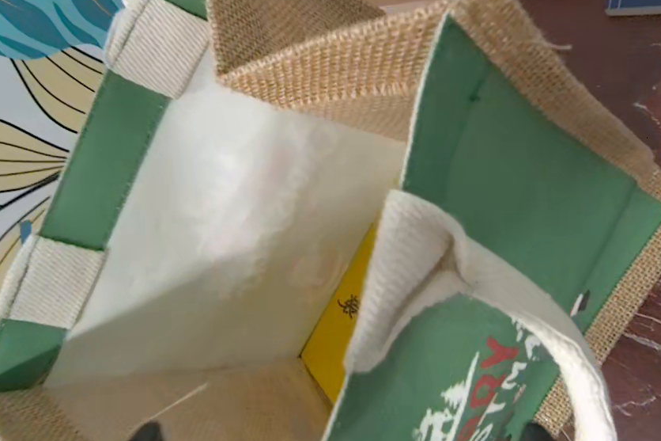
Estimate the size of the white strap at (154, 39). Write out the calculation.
Actual size ~ 3.6 cm
Edges: (132, 81), (173, 5)
Apparent size = sqrt((173 - 132)**2 + (81 - 5)**2) = 86 px
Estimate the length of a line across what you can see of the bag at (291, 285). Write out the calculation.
Actual size ~ 22.8 cm
Edges: (54, 197), (607, 403)
Apparent size = sqrt((607 - 54)**2 + (403 - 197)**2) = 590 px
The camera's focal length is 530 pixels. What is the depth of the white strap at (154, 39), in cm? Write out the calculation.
Distance = focal length * actual size / apparent size = 530 * 3.6 / 86 = 22.2 cm
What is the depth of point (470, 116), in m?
0.14
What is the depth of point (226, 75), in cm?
17.7
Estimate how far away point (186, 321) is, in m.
0.31
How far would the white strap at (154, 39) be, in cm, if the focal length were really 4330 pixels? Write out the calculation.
Distance = focal length * actual size / apparent size = 4330 * 3.6 / 86 = 181.3 cm
